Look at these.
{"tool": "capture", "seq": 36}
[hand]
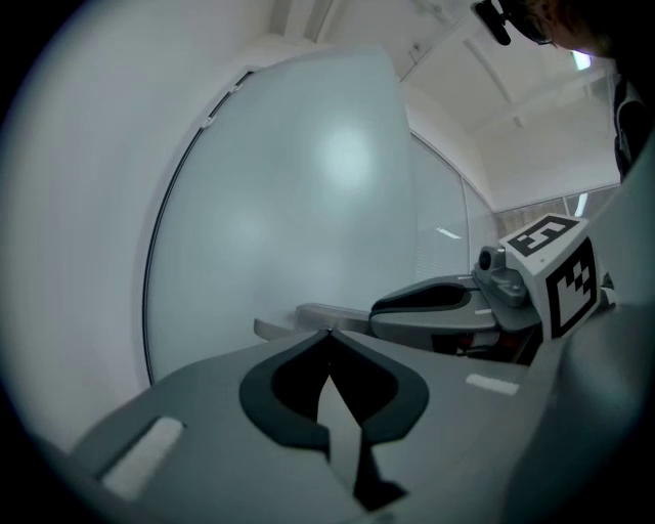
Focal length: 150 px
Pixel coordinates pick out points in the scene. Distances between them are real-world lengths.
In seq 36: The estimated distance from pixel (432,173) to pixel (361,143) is forty-six inches.
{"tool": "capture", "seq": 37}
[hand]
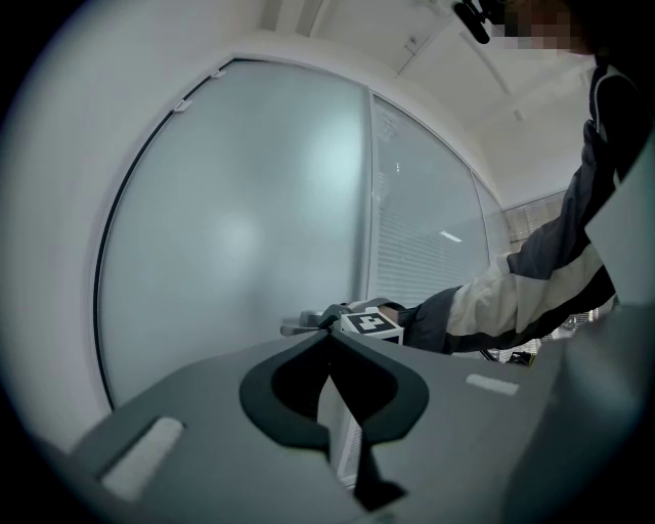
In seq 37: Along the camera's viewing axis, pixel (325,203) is twenty inches out.
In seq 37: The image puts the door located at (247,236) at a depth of sixteen inches.
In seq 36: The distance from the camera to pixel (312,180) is ten inches.
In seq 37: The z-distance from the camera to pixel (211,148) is fifteen inches.
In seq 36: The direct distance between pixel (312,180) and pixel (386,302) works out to nine inches.
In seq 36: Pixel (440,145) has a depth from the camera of forty-four inches.
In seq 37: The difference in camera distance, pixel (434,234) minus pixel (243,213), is ten inches.
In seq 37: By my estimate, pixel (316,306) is eighteen inches from the camera.
